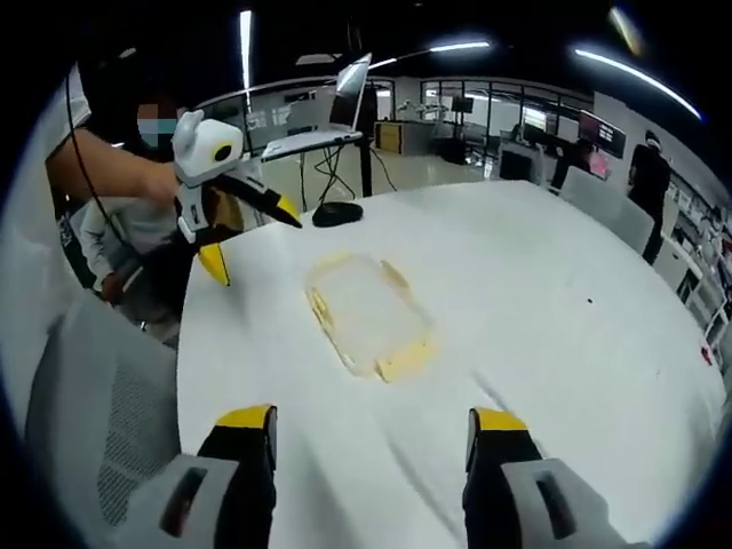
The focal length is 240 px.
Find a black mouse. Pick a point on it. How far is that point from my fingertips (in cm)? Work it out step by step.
Where the fingertips would meet: pixel (387, 389), depth ~ 12.8 cm
Black mouse: pixel (332, 214), depth ~ 44.2 cm
Forward = object depth - fingertip depth = 44.2 - 12.8 = 31.4 cm
Right of the fingertips ~ -7.8 cm
Down from the fingertips ~ -20.2 cm
Straight-line distance = sqrt(forward**2 + right**2 + down**2) = sqrt(31.4**2 + (-7.8)**2 + (-20.2)**2) = 38.1 cm
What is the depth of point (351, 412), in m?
0.20
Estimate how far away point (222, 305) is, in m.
0.30
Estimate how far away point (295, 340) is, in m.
0.26
